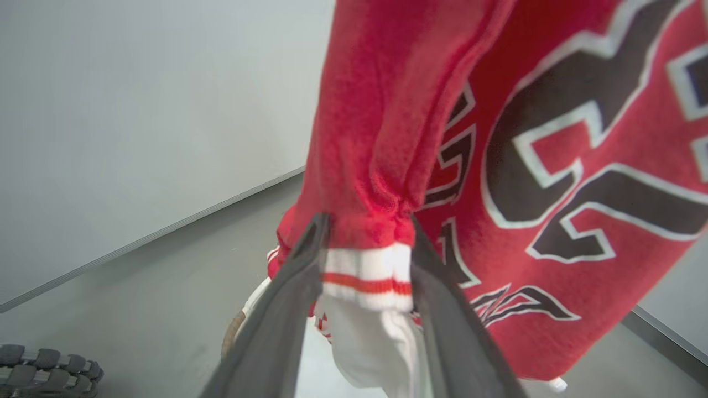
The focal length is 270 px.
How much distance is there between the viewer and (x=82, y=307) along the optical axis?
0.482 meters

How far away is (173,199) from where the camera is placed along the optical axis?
0.507 metres

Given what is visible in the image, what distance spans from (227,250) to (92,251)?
0.745 ft

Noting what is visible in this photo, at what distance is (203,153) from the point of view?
1.623 feet

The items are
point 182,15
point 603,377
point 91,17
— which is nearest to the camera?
point 91,17

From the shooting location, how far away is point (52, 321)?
0.454 m

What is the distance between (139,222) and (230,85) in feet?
0.985

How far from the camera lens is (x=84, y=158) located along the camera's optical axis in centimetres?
37.3

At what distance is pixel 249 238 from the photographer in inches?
24.76

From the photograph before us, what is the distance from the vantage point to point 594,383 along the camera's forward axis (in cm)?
48.1

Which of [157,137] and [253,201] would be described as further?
[253,201]

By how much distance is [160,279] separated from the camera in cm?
53.9

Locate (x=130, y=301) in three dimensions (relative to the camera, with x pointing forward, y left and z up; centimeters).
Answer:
(50.2, 42.3, -19.6)

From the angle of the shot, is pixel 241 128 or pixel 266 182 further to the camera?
pixel 266 182

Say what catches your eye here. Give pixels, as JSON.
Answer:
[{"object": "white-striped cuff", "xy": [368, 278]}, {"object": "basket", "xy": [233, 332]}]

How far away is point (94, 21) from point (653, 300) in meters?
0.959

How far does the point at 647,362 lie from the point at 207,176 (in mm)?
958

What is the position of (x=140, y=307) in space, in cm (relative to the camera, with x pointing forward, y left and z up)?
(49.6, 39.7, -20.5)
